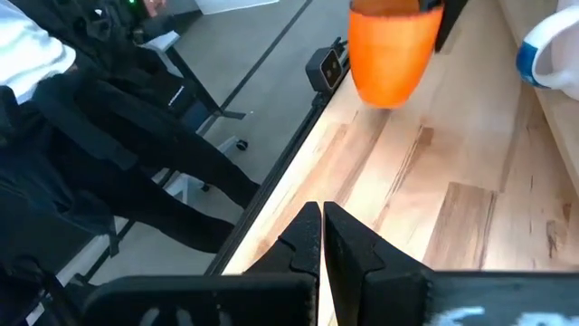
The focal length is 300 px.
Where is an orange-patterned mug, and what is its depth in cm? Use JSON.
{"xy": [394, 25], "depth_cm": 25.3}
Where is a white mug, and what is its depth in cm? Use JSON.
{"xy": [559, 23], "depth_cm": 18.5}
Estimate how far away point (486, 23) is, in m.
0.392
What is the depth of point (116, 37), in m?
1.209
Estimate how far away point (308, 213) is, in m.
0.092
